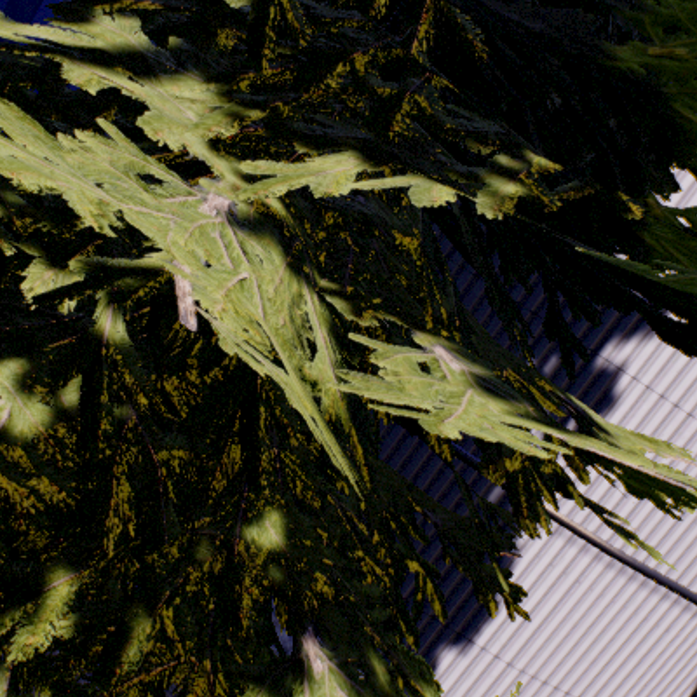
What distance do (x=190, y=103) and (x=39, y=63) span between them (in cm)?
260

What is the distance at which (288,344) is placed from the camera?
1968mm

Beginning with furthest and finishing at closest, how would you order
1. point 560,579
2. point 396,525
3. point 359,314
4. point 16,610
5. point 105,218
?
1. point 560,579
2. point 396,525
3. point 16,610
4. point 359,314
5. point 105,218

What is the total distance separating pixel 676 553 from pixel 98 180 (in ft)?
25.3

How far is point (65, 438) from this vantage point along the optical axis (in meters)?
2.98

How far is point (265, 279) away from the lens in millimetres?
2025

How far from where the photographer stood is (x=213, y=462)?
144 inches

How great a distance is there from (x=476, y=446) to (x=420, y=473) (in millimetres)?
695

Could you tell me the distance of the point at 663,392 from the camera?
6.55m

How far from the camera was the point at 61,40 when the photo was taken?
2.43 metres

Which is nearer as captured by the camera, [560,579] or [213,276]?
[213,276]

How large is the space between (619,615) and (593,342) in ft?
11.1

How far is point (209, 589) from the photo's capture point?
4252mm

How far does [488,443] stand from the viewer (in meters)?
5.99

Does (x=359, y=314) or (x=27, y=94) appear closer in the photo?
(x=359, y=314)

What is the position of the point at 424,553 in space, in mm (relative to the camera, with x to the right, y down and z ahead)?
(817, 2291, 6909)

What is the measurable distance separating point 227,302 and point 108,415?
1.48m

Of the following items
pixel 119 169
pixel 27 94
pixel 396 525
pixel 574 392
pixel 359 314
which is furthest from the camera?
pixel 574 392

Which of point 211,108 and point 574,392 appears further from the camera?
point 574,392

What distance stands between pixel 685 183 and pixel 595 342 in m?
1.87

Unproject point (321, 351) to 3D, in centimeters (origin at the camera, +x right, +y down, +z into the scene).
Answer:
(-12, 0, 229)

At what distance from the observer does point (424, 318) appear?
9.83 ft

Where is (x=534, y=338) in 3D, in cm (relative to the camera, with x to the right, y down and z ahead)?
(197, -16, 633)
